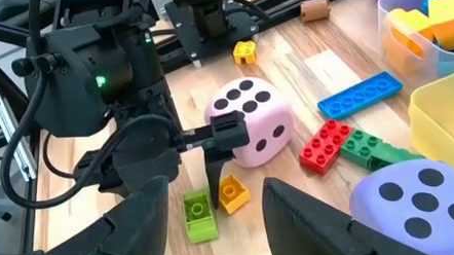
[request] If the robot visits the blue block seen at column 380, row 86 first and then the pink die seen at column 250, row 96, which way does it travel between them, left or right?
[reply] left
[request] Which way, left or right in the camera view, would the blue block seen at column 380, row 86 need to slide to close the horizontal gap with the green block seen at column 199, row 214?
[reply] left
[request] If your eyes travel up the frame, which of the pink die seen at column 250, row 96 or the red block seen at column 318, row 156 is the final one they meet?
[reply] the pink die
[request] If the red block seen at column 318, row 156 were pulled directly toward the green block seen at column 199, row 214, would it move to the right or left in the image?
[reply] left
